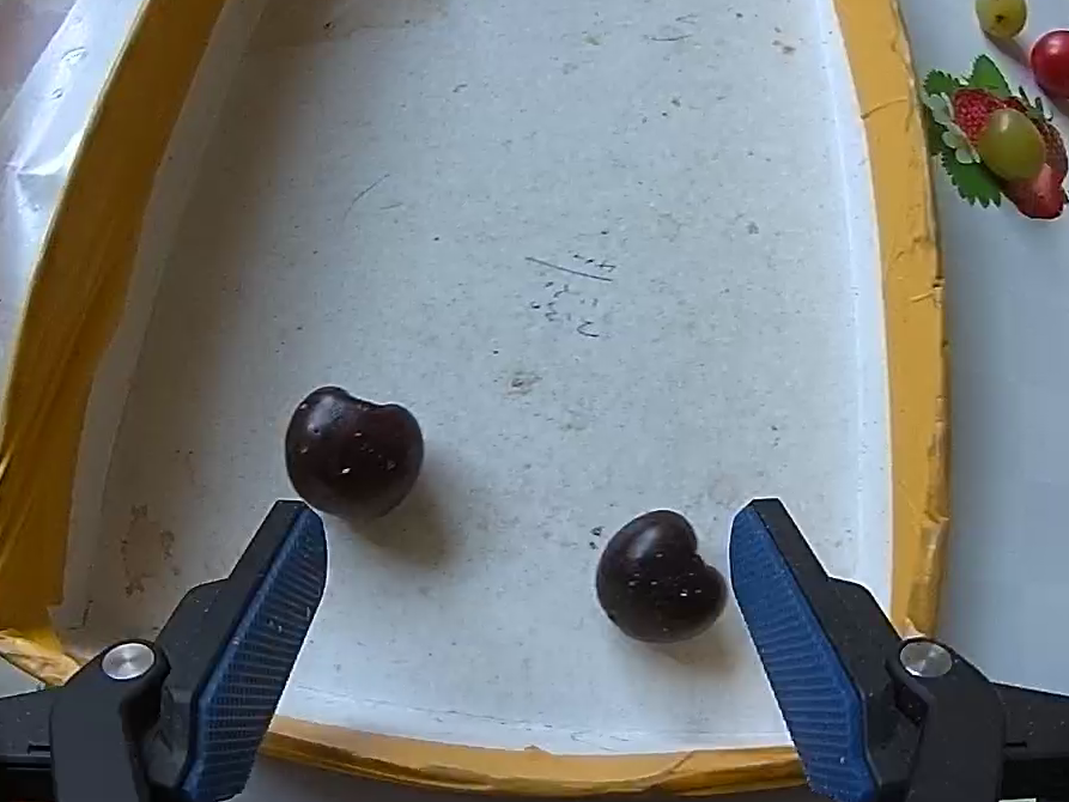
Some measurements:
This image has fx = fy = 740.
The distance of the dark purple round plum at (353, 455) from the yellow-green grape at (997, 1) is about 29.0 cm.
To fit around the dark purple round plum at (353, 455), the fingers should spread 2.8 cm.
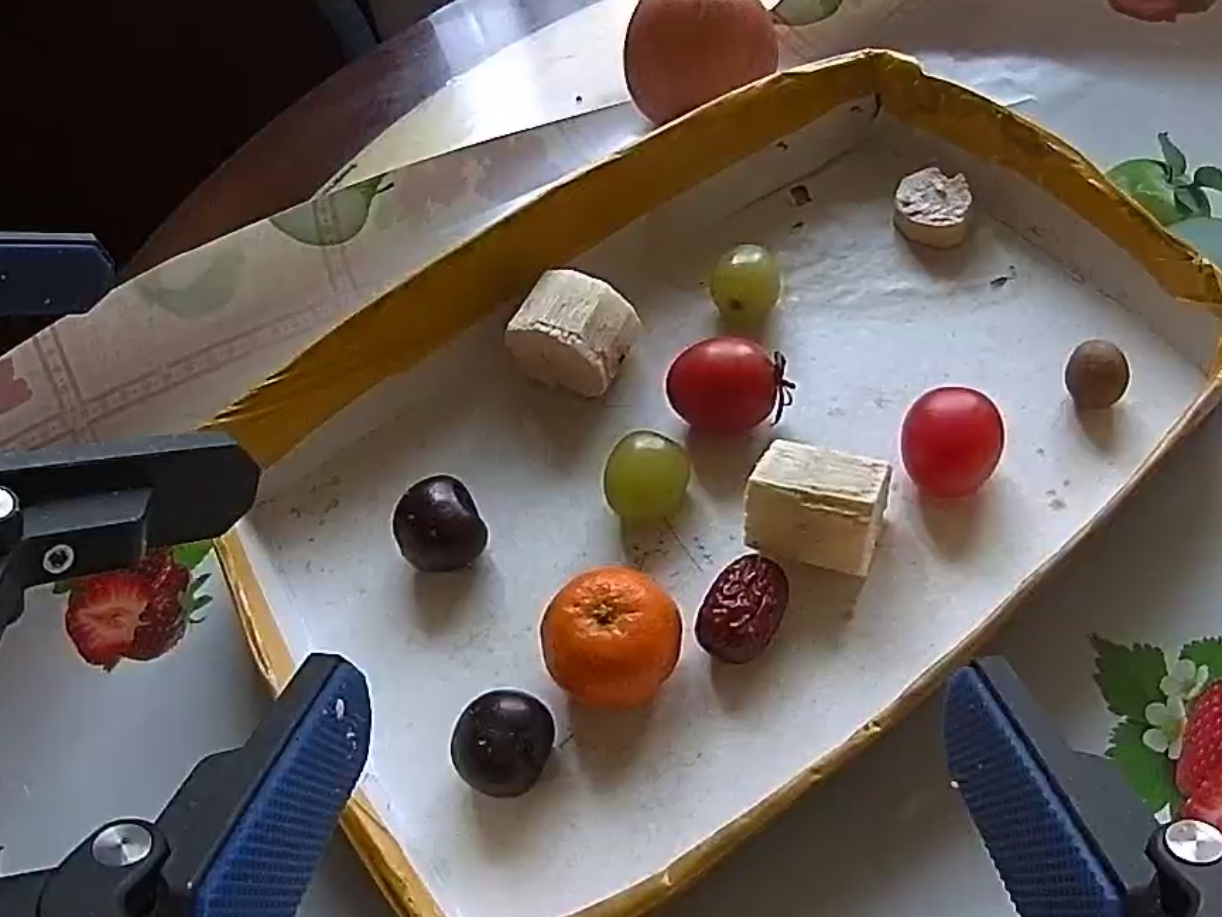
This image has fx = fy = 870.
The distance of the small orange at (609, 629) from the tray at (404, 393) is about 12.6 cm.
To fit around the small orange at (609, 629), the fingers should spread 3.4 cm.
